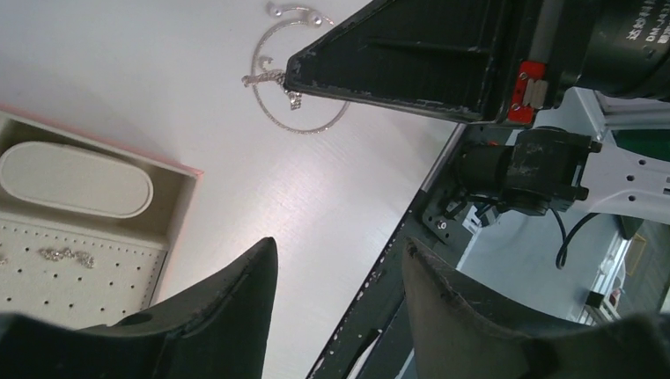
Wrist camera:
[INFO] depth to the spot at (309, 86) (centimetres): 15.8
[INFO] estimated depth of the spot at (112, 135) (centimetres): 28.7
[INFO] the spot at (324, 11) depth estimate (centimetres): 36.5
